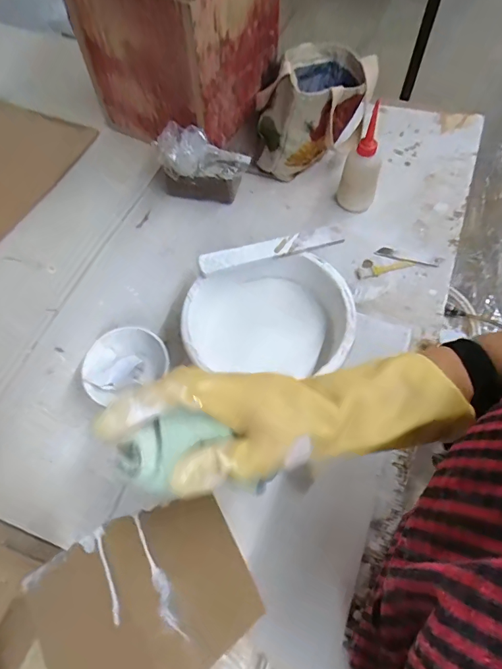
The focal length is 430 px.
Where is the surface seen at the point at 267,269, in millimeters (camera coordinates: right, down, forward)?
(23, -88, 583)

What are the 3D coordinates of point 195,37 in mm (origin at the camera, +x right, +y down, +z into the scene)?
(-77, -417, 602)

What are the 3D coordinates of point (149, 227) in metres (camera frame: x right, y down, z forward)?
(-0.174, -0.183, 0.733)

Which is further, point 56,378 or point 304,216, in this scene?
point 304,216

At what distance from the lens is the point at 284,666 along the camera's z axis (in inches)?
18.03

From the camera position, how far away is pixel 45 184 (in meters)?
1.347

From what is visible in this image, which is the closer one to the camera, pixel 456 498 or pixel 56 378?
pixel 456 498

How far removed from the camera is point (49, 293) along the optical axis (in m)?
0.680

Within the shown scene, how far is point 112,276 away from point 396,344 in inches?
17.98

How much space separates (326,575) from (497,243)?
51.56 inches

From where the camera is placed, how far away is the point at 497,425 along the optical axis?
0.258 m

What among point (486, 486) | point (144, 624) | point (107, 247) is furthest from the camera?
point (107, 247)

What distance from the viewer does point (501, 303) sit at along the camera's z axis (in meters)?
1.378

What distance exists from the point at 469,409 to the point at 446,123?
712mm

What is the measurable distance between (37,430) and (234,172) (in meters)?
0.496

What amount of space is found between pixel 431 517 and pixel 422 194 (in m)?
0.641

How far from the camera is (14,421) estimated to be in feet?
1.951

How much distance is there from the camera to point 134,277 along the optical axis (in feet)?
2.283

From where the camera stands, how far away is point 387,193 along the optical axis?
77.3 centimetres

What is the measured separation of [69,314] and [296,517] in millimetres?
447

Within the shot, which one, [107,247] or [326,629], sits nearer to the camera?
[326,629]

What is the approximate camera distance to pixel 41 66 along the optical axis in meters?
0.985

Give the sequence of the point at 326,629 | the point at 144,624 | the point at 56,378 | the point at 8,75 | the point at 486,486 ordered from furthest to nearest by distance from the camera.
1. the point at 8,75
2. the point at 56,378
3. the point at 326,629
4. the point at 144,624
5. the point at 486,486
